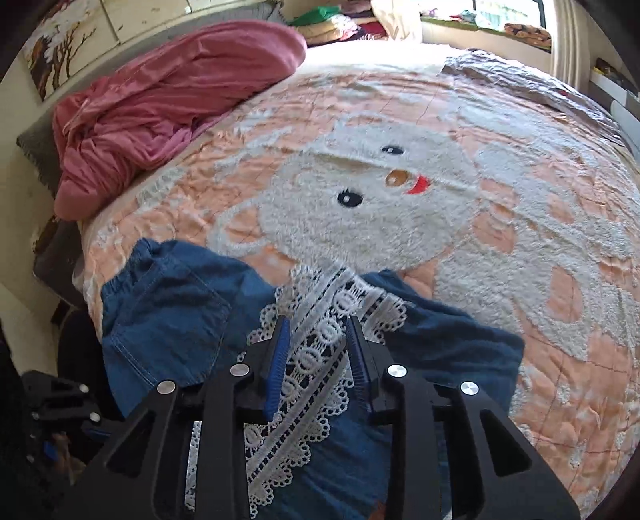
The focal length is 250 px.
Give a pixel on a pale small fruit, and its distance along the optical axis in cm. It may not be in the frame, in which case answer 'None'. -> None
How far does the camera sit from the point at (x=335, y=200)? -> 25.5 centimeters
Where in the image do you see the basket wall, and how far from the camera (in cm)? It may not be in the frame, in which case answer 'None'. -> None
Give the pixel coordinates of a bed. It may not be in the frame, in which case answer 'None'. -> (x=520, y=223)
